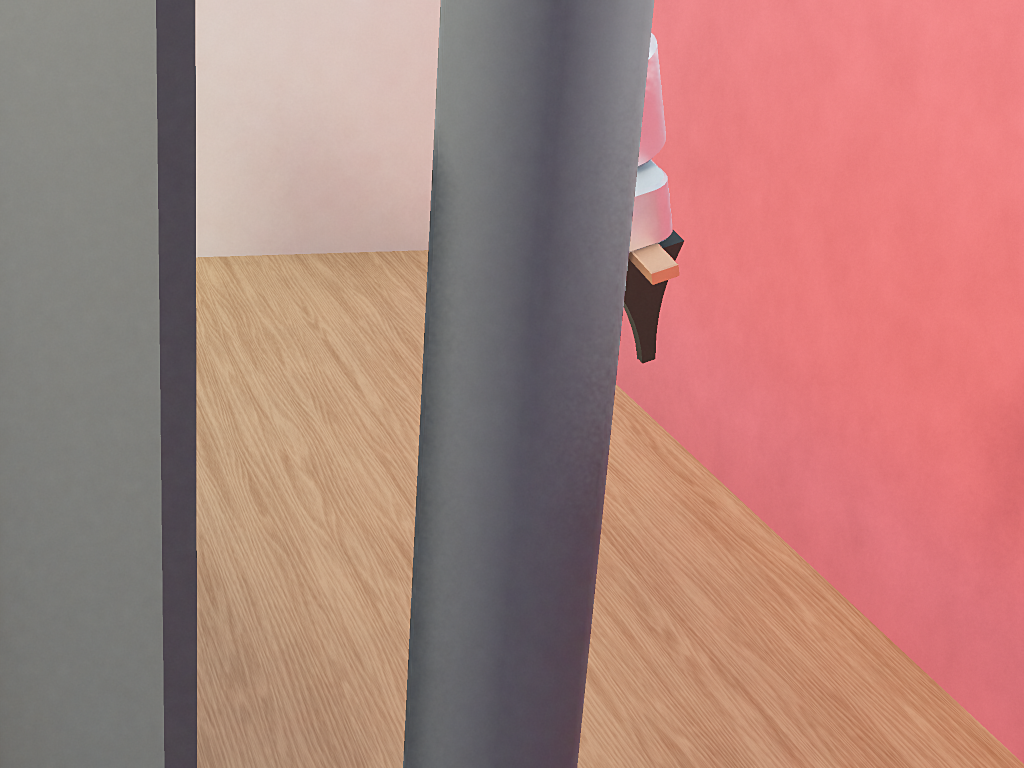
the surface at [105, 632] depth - 41.2 centimeters
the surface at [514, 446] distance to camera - 33.6 centimeters
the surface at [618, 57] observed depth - 31.0 centimeters
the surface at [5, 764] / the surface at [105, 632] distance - 21.8 centimeters
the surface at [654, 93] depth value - 60.9 centimeters
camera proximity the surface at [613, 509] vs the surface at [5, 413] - the surface at [5, 413]
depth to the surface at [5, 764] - 59.6 centimeters
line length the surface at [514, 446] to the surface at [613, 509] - 79.8 centimeters
